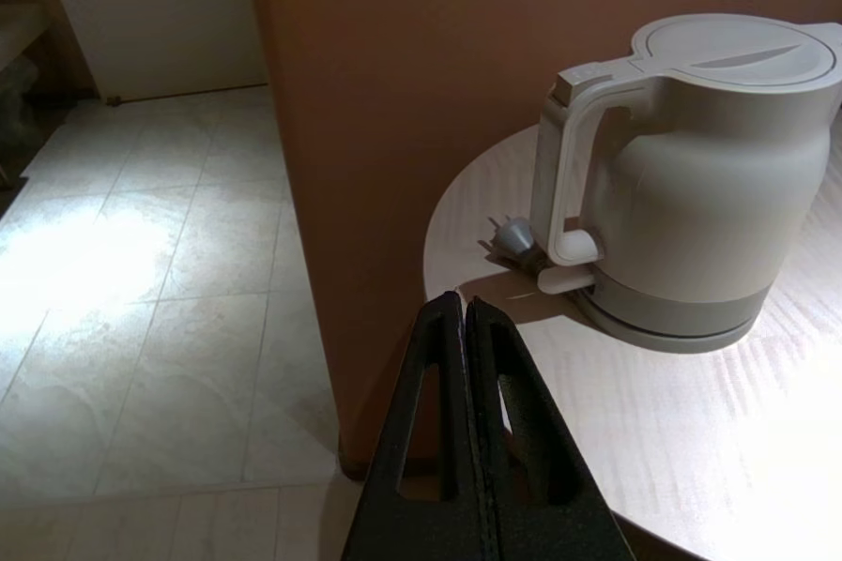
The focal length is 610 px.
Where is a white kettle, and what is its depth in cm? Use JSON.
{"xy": [705, 170], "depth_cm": 33.8}
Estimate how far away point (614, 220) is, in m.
0.390
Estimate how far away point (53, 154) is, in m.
2.241
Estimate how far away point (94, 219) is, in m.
1.916
